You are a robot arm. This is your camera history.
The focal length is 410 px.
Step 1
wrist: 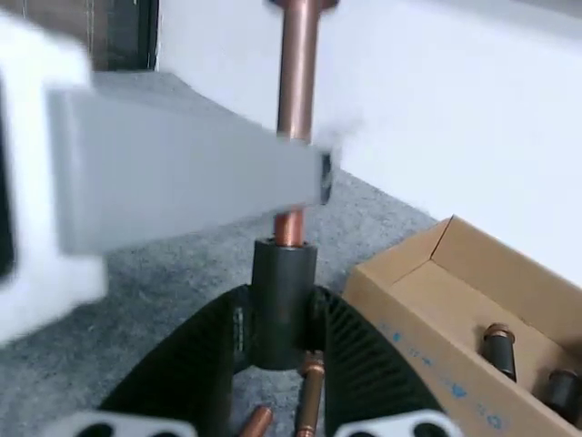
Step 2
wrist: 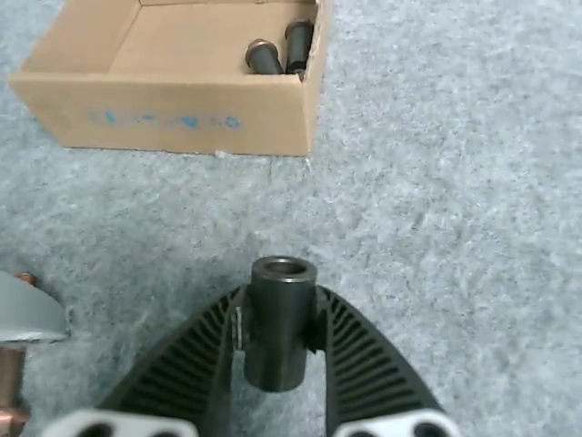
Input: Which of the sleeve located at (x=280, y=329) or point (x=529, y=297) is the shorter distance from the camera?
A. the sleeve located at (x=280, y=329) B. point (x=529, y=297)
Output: A
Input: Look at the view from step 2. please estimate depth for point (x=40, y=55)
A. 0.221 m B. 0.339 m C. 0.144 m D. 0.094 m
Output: A
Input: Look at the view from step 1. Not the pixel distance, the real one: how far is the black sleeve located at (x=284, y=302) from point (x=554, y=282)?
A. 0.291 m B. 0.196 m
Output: A
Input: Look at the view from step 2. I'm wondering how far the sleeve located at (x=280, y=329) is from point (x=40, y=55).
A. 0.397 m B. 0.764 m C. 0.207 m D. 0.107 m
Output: C
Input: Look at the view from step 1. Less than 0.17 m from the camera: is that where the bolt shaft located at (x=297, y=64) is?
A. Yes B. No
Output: A
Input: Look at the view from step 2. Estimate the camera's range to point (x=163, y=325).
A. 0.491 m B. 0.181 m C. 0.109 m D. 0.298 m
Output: B
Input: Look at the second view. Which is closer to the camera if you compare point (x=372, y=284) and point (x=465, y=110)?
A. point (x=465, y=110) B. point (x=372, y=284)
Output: B
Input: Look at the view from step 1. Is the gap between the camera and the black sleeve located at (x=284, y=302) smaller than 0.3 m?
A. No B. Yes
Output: B
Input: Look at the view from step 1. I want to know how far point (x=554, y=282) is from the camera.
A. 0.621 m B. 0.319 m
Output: B
